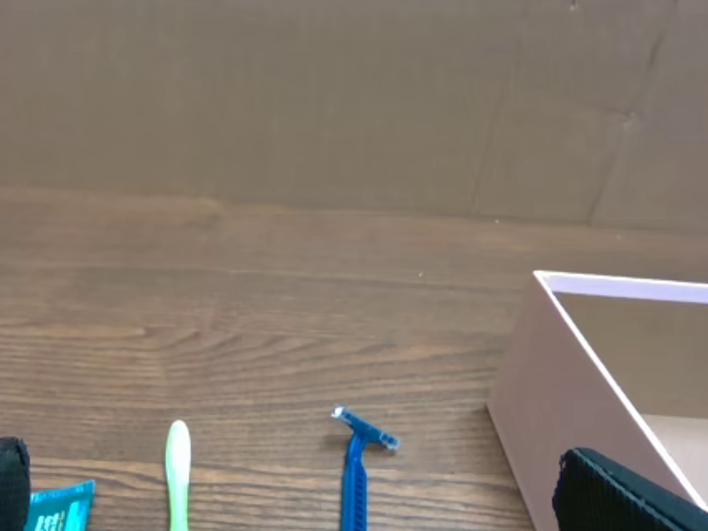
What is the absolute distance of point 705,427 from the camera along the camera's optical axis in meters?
0.380

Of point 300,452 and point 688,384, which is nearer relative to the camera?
point 300,452

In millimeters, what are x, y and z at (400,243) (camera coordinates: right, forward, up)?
(46, 564, 23)

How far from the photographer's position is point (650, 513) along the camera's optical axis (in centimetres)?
7.6

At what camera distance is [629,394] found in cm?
37.1

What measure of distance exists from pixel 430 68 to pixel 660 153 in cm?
28.3

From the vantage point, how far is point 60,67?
0.511 m

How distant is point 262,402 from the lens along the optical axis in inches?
13.23

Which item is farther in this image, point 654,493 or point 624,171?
point 624,171

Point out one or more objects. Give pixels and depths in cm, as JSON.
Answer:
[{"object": "cardboard wall", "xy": [261, 75], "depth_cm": 54.0}]

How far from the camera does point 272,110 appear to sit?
0.558 m

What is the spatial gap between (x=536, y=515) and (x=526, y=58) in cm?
44.3

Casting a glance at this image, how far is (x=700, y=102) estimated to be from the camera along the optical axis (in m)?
0.610

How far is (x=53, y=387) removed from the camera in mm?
318

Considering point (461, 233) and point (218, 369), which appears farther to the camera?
point (461, 233)

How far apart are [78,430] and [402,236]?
37.7 cm

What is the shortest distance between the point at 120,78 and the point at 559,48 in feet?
1.451

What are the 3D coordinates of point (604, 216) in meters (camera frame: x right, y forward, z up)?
(0.292, 0.667, 0.057)
